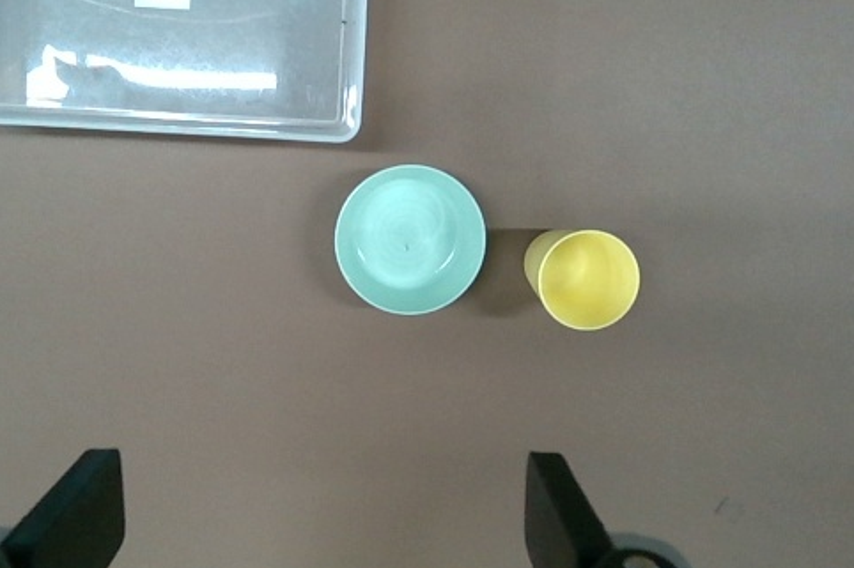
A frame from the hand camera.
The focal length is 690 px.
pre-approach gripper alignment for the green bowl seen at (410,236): right 4.6 centimeters and up 2.3 centimeters
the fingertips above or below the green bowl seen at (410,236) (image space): below
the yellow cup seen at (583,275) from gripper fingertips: 44.1 centimeters
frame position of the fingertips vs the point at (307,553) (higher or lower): higher
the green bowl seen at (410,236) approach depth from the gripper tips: 42.7 centimeters
